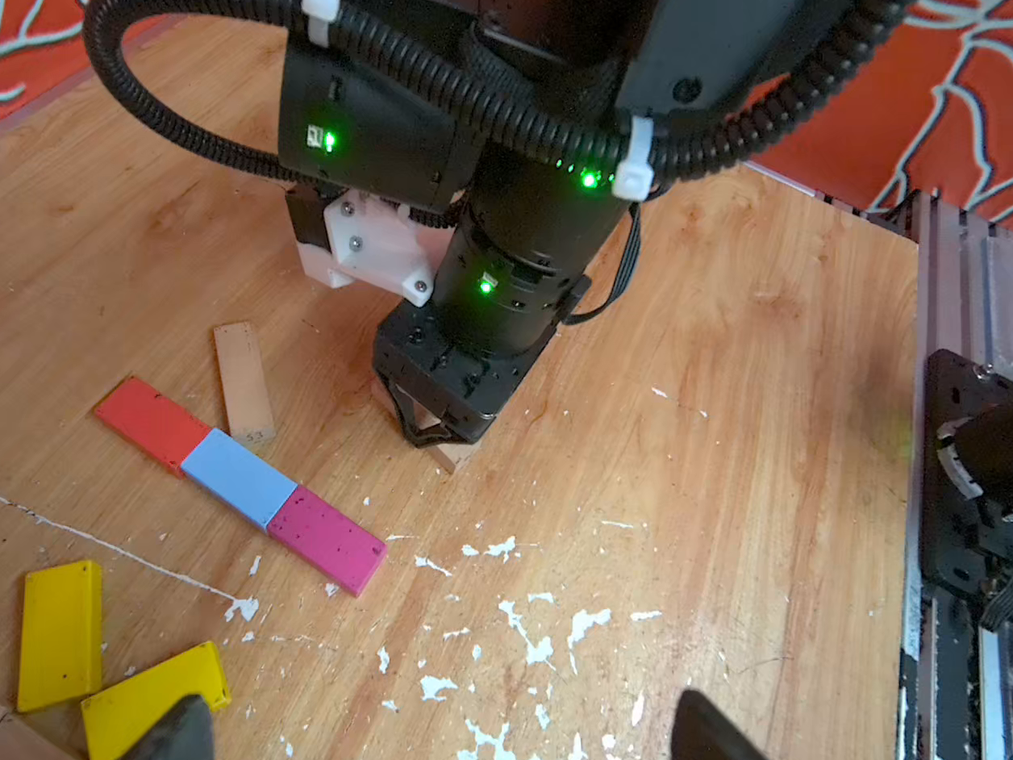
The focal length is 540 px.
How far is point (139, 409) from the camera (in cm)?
31.5
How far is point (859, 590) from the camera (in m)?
0.34
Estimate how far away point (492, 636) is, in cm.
29.6
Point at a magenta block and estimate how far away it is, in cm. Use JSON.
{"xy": [326, 541], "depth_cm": 29.2}
